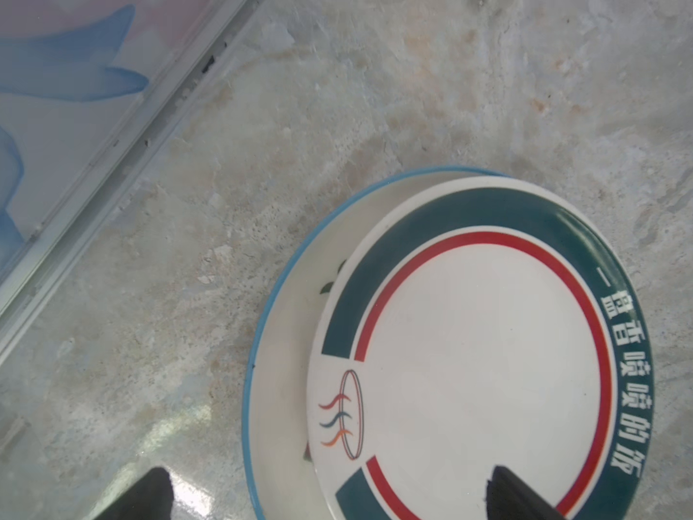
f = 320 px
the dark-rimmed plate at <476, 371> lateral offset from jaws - 77 millimetres to the right
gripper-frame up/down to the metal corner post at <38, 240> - 38 millimetres up
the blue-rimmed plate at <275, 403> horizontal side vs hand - left
